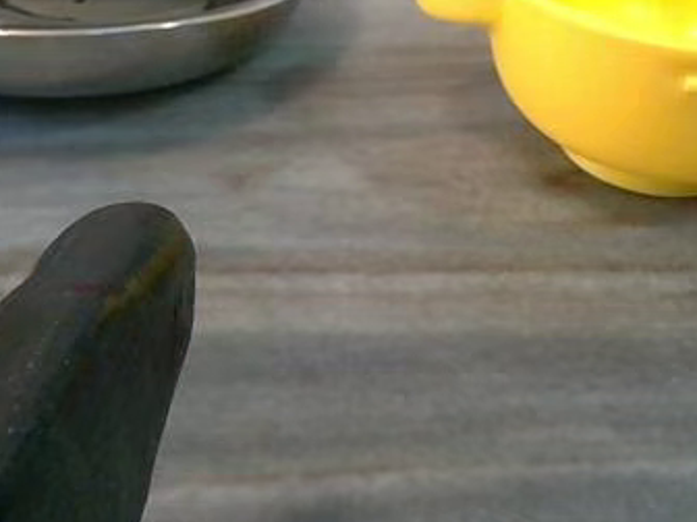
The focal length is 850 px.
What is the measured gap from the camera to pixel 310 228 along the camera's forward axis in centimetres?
22.1

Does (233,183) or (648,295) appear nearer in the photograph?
(648,295)

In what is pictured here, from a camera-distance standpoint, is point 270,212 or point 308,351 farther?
point 270,212

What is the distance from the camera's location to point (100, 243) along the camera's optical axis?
0.088m

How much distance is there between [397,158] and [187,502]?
116mm

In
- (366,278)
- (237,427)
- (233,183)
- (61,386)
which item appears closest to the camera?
(61,386)

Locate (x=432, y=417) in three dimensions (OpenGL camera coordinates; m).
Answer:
(0.018, -0.032, -0.176)

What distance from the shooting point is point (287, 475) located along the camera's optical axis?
16.8 cm

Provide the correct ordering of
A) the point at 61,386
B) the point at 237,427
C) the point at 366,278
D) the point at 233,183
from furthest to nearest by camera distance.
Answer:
the point at 233,183
the point at 366,278
the point at 237,427
the point at 61,386

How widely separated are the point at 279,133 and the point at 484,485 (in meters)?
0.131

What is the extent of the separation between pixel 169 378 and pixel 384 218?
0.134 meters

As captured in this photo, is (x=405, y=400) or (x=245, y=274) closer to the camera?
(x=405, y=400)

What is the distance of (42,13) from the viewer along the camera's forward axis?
259 mm

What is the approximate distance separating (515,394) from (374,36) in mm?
164

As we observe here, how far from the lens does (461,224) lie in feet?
0.721

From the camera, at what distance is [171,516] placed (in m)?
0.164

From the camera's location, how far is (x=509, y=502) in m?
0.160

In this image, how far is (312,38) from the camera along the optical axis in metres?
0.298

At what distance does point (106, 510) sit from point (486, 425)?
0.360ft

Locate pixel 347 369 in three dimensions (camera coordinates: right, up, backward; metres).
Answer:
(0.000, -0.023, -0.186)

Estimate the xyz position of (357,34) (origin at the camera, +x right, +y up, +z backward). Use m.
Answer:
(0.004, 0.082, -0.300)

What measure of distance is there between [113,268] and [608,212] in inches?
6.53

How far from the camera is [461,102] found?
0.263m
